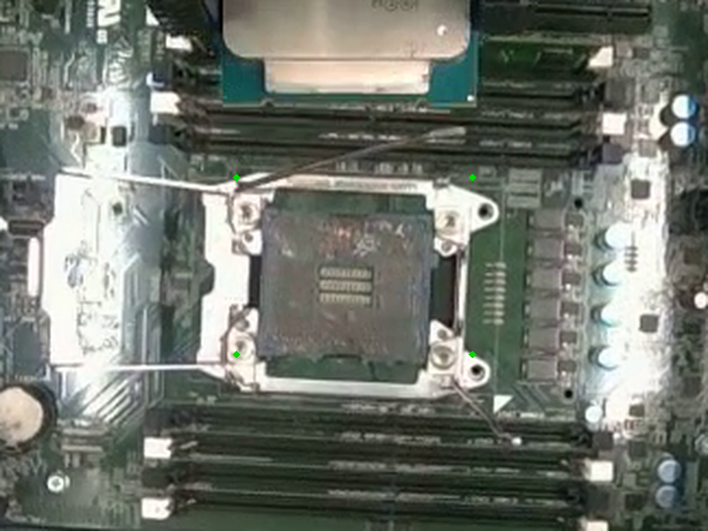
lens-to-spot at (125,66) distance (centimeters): 31.5
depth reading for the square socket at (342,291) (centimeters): 30.3
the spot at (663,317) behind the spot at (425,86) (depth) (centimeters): 14.9
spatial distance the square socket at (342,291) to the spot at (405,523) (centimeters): 8.5
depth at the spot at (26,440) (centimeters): 30.6
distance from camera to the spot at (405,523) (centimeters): 30.1
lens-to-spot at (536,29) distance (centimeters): 30.3
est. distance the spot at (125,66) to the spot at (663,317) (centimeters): 20.9
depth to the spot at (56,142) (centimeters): 31.6
